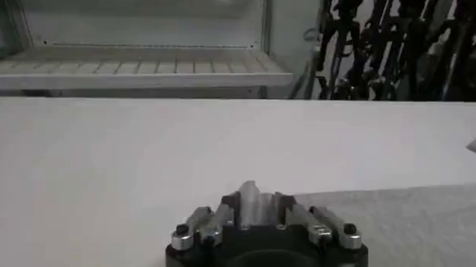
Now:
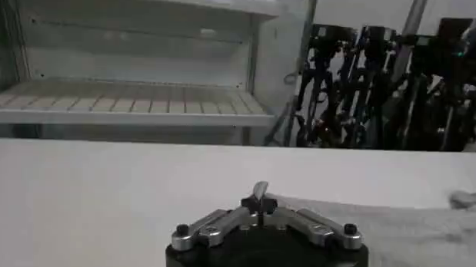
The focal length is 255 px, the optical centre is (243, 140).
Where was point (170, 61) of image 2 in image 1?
[177, 21]
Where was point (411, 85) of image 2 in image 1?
[454, 33]
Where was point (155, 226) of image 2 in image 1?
[146, 184]
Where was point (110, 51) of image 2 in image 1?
[113, 11]
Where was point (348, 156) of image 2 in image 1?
[383, 107]
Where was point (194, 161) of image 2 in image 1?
[198, 115]
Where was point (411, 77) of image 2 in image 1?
[455, 25]
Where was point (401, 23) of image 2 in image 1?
out of view
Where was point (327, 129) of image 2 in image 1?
[352, 87]
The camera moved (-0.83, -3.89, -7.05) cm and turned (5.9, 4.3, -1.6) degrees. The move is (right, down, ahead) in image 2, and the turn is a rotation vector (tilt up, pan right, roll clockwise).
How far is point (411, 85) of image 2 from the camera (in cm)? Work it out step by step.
Same point in image 1: (454, 33)
Lens distortion: small
Corrected for the turn = (454, 33) rotated by (-5.9, -4.3, 1.6) degrees = (419, 73)
Shift in y = 73 - 85 = -12 px
Pixels from centre = 73 - 140 = -67 px
Depth = (focal length · move down - pixels from centre · move ahead) / shift = (255 · (-3.89) - (-67) · (-7.05)) / (-12) = (-991.95 - 472.35) / (-12) = -1464.3 / (-12) = 122.0 cm
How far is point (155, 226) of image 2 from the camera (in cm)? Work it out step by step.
Same point in image 1: (146, 184)
Lens distortion: small
Corrected for the turn = (146, 184) rotated by (-5.9, -4.3, 1.6) degrees = (119, 210)
Shift in x = 119 - 155 = -36 px
Pixels from centre = 119 - 243 = -124 px
Depth = (focal length · move right - pixels from centre · move ahead) / shift = (255 · (-0.83) - (-124) · (-7.05)) / (-36) = (-211.65 - 874.2) / (-36) = -1085.85 / (-36) = 30.2 cm
